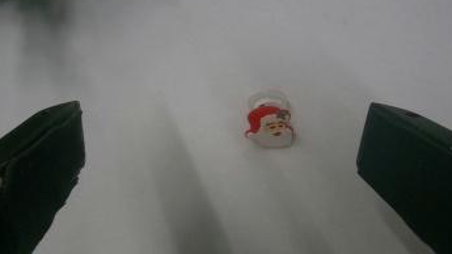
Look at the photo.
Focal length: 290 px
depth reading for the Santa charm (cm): 13.4
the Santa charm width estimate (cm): 1.9
